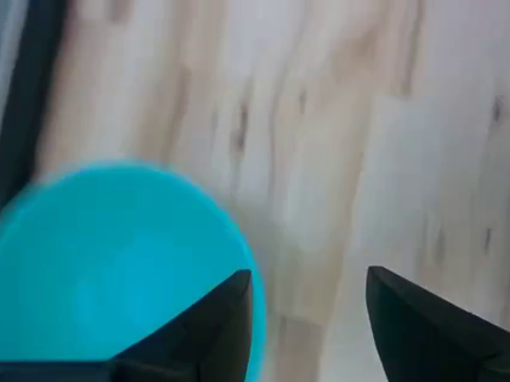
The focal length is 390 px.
**Question:** So is the single teal bowl at (107, 268) left of the fingers, or right of them?
**Answer:** Left

